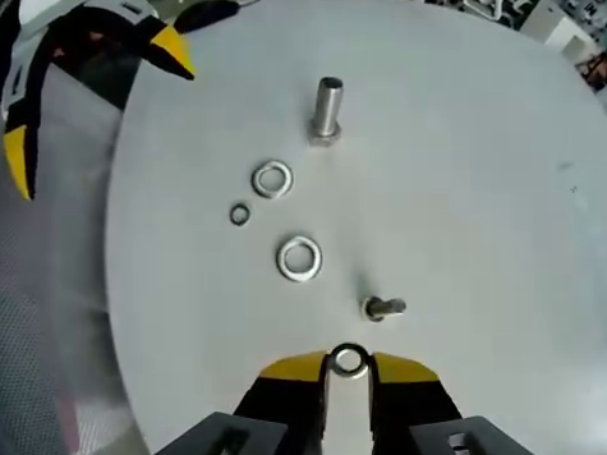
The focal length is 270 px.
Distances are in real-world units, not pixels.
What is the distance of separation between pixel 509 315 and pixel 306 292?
0.190m

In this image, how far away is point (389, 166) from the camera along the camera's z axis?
0.771 feet

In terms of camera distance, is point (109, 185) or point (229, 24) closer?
point (109, 185)

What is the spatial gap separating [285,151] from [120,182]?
6.78 inches

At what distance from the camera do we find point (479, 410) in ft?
0.523

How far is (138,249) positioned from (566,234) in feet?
1.544

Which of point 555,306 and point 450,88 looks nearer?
point 555,306

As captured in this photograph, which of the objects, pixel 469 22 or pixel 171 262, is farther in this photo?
pixel 469 22

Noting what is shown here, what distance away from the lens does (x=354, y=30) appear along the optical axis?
31.8 centimetres

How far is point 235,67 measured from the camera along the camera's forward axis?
0.919 ft

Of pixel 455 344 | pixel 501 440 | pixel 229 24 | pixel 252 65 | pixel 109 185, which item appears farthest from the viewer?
pixel 229 24

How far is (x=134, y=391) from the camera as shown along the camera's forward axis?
0.541 feet

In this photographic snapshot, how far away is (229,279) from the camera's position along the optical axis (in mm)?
199

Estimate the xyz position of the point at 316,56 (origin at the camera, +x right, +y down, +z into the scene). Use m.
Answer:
(0.009, -0.211, 0.288)

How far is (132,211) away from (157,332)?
112mm

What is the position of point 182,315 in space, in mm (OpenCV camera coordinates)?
(-96, 66, 189)

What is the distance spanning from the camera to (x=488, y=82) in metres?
0.299

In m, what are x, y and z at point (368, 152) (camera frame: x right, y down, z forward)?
(0.059, -0.070, 0.239)

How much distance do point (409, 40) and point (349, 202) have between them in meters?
0.306

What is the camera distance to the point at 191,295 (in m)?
0.194

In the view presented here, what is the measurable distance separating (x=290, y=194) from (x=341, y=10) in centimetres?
35.9

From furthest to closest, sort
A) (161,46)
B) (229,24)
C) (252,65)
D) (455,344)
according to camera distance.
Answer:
(229,24) > (252,65) > (455,344) > (161,46)

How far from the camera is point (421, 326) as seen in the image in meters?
0.188
